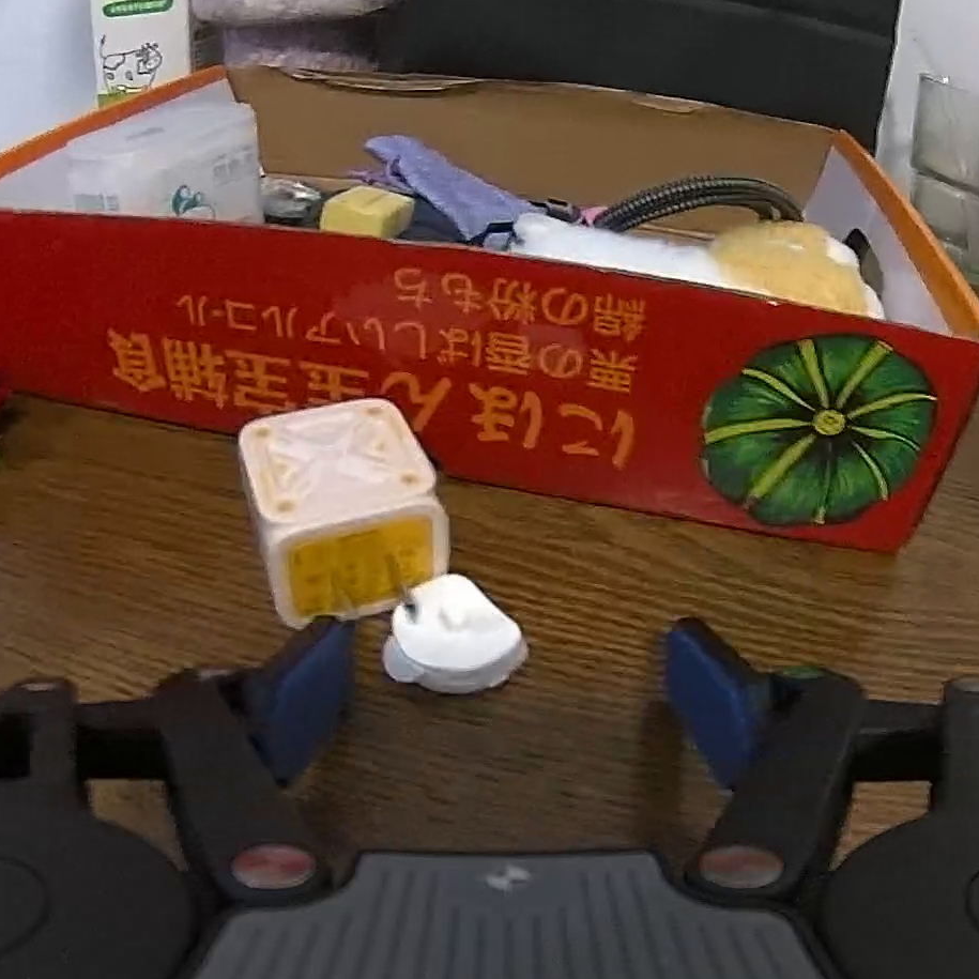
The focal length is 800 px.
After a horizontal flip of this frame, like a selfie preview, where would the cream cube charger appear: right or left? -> right
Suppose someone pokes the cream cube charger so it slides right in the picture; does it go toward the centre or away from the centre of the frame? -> toward the centre
